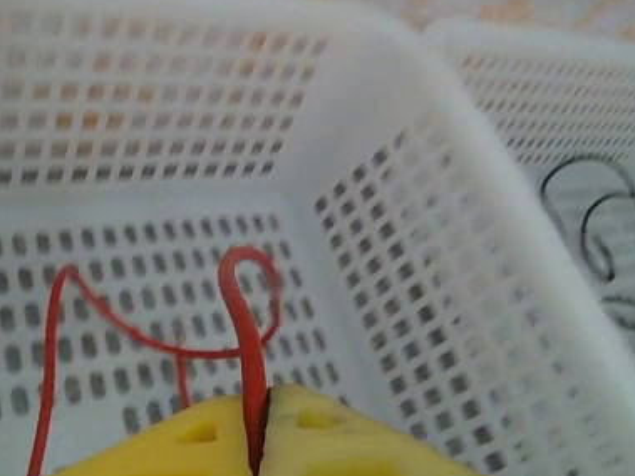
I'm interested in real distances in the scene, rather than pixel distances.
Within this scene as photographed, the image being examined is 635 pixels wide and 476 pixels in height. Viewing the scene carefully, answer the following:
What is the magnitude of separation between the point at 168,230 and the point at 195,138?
44mm

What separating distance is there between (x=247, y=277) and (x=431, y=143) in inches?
4.04

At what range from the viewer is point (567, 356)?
0.819ft

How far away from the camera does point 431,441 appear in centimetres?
28.5

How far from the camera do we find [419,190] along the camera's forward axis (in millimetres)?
291

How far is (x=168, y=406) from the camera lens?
0.26 meters

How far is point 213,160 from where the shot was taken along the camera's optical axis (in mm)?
309

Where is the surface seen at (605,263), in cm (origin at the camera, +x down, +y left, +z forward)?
(1.7, -19.5, 46.8)

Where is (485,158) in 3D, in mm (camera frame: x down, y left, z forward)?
(-33, -68, 274)

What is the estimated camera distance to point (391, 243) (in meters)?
0.30

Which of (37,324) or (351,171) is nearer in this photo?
(37,324)

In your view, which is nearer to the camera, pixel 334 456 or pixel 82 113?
pixel 334 456

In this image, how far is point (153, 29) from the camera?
0.24 metres

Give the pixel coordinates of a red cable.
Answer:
(252,347)

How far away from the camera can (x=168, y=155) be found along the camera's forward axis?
0.29 meters

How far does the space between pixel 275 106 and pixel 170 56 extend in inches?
2.50

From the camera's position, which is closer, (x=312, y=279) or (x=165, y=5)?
(x=165, y=5)

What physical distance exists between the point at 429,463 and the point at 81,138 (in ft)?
0.75
